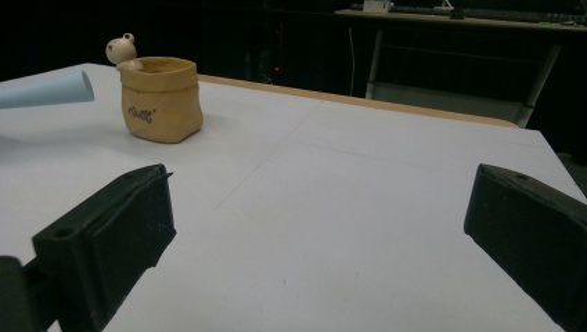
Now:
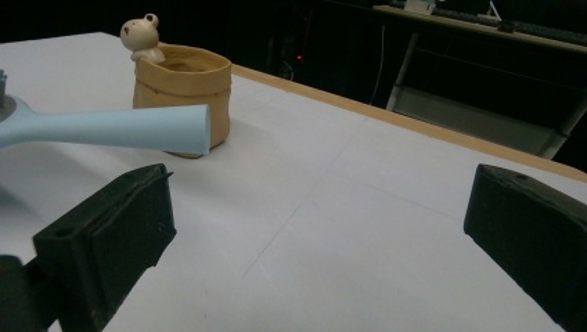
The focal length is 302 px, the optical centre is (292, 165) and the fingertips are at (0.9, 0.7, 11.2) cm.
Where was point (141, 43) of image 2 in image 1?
[123, 56]
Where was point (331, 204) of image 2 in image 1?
[286, 161]
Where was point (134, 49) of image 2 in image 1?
[118, 61]
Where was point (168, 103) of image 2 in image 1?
[148, 99]
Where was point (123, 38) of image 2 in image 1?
[108, 54]
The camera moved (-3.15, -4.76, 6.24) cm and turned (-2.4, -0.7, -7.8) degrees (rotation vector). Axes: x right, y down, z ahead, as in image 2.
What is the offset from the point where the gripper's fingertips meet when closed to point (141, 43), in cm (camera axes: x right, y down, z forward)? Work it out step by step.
In image 1: (123, 56)
Lens distortion: small
Corrected for the turn = (123, 56) rotated by (2.4, 0.7, 7.8) degrees = (142, 20)
Shift in y = 20 − 43 = -23 px
Pixels from centre = 20 − 165 = -145 px
Depth = (focal length × move down − pixels from centre × move ahead) / shift = (302 × (-4.76) − (-145) × 6.24) / (-23) = (-1437.52 − (-904.8)) / (-23) = -532.72 / (-23) = 23.2 cm
Right of the camera ≈ -11.7 cm
Down from the camera ≈ -9.5 cm
Offset = (right, down, depth) − fingertips = (-11.7, -9.5, 23.2) − (0.9, 0.7, 11.2) = (-12.6, -10.2, 12.0) cm
Would the fingertips close on that exact spot? no
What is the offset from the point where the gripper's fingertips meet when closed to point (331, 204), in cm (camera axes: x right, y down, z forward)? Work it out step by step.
In image 1: (286, 161)
Lens distortion: small
Corrected for the turn = (286, 161) rotated by (2.4, 0.7, 7.8) degrees = (291, 148)
Shift in y = 148 − 204 = -56 px
Pixels from centre = 148 − 165 = -17 px
Depth = (focal length × move down − pixels from centre × move ahead) / shift = (302 × (-4.76) − (-17) × 6.24) / (-56) = (-1437.52 − (-106.08)) / (-56) = -1331.44 / (-56) = 23.8 cm
Right of the camera = (x − centre x) × depth / focal length = (331 − 292) × 23.8 / 302 = 3.1 cm
Down from the camera = (y − centre y) × depth / focal length = (204 − 165) × 23.8 / 302 = 3.1 cm
Offset = (right, down, depth) − fingertips = (3.1, 3.1, 23.8) − (0.9, 0.7, 11.2) = (2.2, 2.4, 12.6) cm
Would the fingertips close on that exact spot? no
